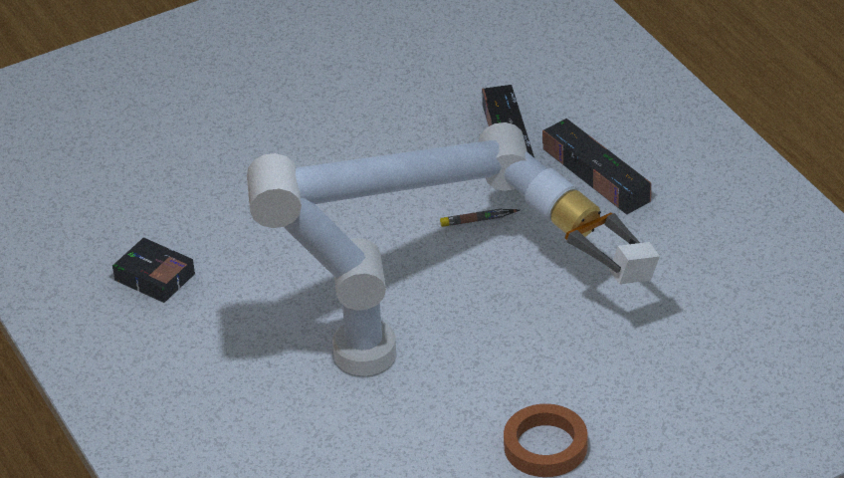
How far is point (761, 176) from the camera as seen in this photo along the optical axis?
3492 millimetres

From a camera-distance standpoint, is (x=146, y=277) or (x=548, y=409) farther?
(x=146, y=277)

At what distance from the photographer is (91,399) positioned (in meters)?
3.201

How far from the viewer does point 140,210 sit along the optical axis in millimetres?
3493

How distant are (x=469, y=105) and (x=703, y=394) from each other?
2.326 feet

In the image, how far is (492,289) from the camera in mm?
3333

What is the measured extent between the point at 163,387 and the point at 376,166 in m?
0.426

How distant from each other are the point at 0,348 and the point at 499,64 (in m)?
1.324

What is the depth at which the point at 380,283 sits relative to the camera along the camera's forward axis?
122.44 inches

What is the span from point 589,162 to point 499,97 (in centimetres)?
21.1

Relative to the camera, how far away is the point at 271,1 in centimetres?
387.6

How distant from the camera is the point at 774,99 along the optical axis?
500.7cm

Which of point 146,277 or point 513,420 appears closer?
point 513,420

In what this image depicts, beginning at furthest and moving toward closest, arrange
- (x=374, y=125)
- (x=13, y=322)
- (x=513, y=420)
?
(x=374, y=125)
(x=13, y=322)
(x=513, y=420)

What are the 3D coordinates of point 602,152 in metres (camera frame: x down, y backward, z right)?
(-0.127, -3.490, 0.267)

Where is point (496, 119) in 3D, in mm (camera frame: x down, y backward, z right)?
(-179, -3562, 112)

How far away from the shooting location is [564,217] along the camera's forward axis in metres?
3.217
